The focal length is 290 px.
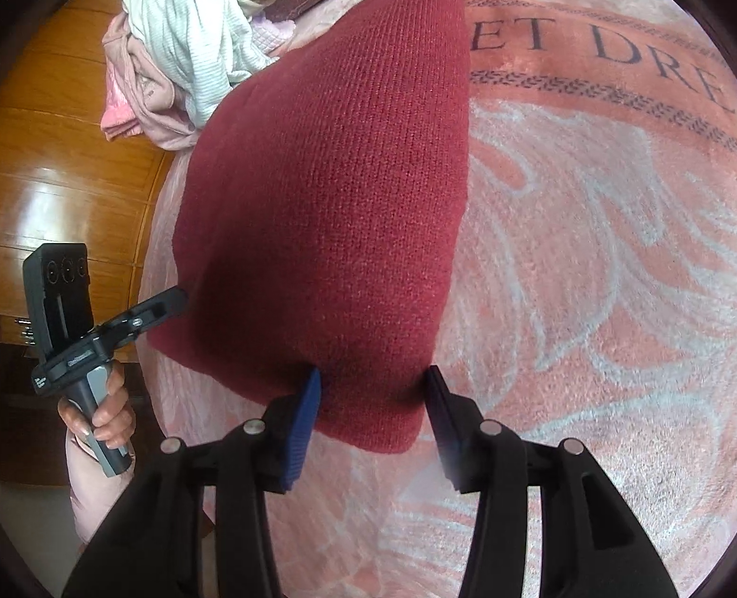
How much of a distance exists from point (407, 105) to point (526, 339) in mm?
112

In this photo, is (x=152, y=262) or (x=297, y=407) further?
(x=152, y=262)

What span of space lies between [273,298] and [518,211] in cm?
12.4

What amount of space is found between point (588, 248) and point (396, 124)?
3.88 inches

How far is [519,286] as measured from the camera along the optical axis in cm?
11.8

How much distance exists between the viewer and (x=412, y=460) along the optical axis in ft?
0.434

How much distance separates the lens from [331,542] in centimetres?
16.0

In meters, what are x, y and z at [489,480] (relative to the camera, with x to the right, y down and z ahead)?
(0.030, 0.045, 0.056)

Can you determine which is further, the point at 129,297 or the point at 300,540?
the point at 129,297

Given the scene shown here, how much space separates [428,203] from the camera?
10.9 centimetres

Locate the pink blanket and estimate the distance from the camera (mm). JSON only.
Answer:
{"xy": [582, 287], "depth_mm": 100}

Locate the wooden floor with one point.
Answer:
[64, 151]

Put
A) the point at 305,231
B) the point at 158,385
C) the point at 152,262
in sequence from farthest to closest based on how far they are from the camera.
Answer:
the point at 152,262
the point at 158,385
the point at 305,231

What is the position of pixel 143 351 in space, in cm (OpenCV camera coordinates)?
(-50.2, 11.5, 49.4)

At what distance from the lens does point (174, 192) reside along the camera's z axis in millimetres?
460

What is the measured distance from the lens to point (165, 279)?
41.1 centimetres

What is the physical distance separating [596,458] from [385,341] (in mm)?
112

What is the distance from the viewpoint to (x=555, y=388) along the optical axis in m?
0.100

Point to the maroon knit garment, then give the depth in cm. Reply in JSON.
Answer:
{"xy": [332, 207], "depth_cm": 11.0}

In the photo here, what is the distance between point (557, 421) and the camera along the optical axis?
3.81 inches
